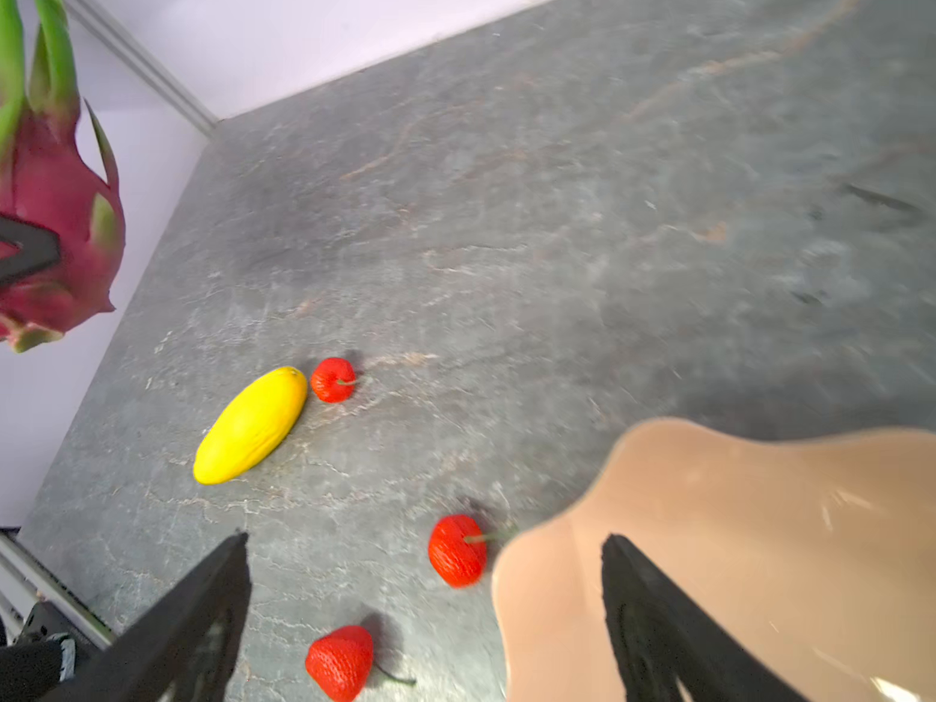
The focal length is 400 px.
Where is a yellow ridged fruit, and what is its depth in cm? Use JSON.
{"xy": [255, 422], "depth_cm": 36.1}
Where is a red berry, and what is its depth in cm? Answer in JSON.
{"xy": [331, 382], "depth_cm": 35.6}
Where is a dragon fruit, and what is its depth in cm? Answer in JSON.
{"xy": [27, 179], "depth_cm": 21.8}
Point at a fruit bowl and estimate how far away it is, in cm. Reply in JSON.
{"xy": [828, 542], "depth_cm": 17.7}
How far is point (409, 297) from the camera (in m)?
0.386
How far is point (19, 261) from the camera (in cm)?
21.2
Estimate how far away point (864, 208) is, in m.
0.242
